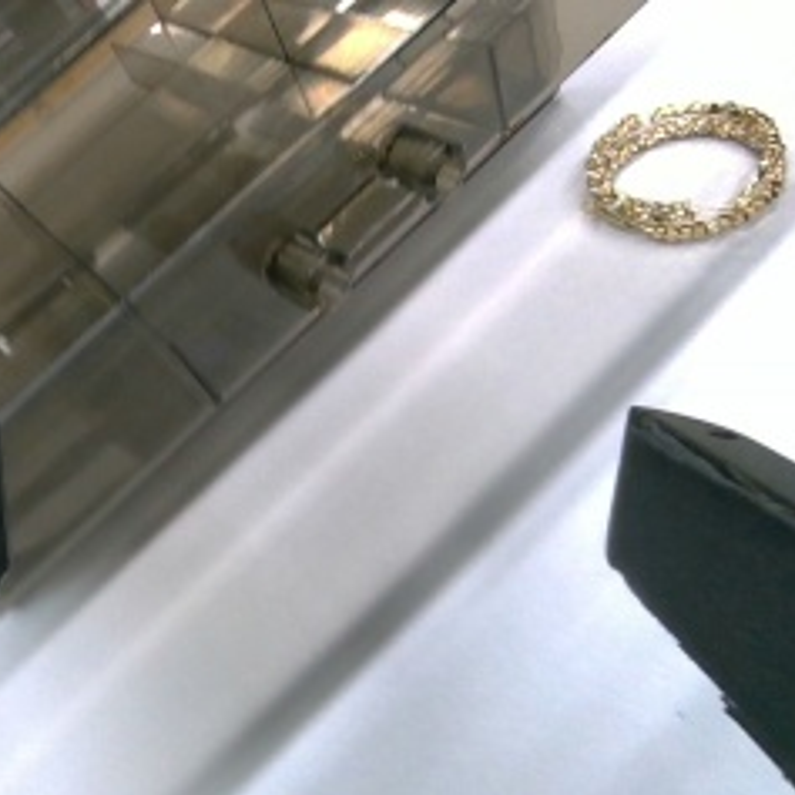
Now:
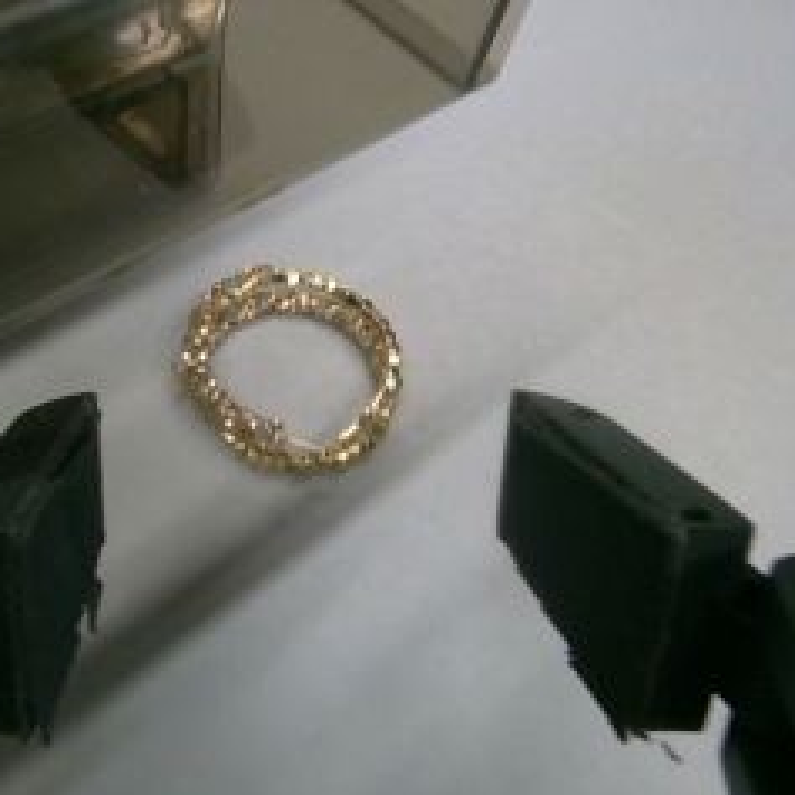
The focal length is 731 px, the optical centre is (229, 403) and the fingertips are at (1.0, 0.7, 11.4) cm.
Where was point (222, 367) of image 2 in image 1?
[626, 186]
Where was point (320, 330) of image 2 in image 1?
[695, 143]
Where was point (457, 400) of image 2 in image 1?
out of view
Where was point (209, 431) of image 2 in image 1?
[630, 231]
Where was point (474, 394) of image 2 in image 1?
out of view
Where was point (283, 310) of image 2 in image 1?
[657, 141]
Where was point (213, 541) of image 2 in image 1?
[663, 295]
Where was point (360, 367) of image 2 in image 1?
[742, 151]
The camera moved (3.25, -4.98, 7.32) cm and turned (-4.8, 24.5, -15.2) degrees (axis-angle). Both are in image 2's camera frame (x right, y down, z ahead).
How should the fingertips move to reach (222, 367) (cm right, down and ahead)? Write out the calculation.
Same point in image 1: (626, 186)
Lens distortion: small
Without the rotation = (626, 186) rotated by (4.8, -24.5, 15.2) degrees = (331, 213)
Shift in y = 213 - 367 = -154 px
Pixels from centre = 213 - 403 = -190 px
Depth = (focal length * move down - pixels from centre * move ahead) / shift = (731 * (-4.98) - (-190) * 7.32) / (-154) = (-3640.38 - (-1390.8)) / (-154) = -2249.58 / (-154) = 14.6 cm
Right of the camera = (x - centre x) * depth / focal length = (222 - 229) * 14.6 / 731 = -0.1 cm
Down from the camera = (y - centre y) * depth / focal length = (367 - 403) * 14.6 / 731 = -0.7 cm
Offset = (right, down, depth) - fingertips = (-0.1, -0.7, 14.6) - (1.0, 0.7, 11.4) = (-1.1, -1.4, 3.2) cm
Between the fingers? no
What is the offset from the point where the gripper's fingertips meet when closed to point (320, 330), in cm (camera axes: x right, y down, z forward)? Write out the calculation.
Same point in image 1: (695, 143)
Lens distortion: small
Without the rotation = (695, 143) rotated by (4.8, -24.5, 15.2) degrees = (390, 198)
Shift in y = 198 - 330 = -132 px
Pixels from centre = 198 - 403 = -205 px
Depth = (focal length * move down - pixels from centre * move ahead) / shift = (731 * (-4.98) - (-205) * 7.32) / (-132) = (-3640.38 - (-1500.6)) / (-132) = -2139.78 / (-132) = 16.2 cm
Right of the camera = (x - centre x) * depth / focal length = (320 - 229) * 16.2 / 731 = 2.0 cm
Down from the camera = (y - centre y) * depth / focal length = (330 - 403) * 16.2 / 731 = -1.6 cm
Offset = (right, down, depth) - fingertips = (2.0, -1.6, 16.2) - (1.0, 0.7, 11.4) = (1.0, -2.3, 4.8) cm
Between the fingers? no
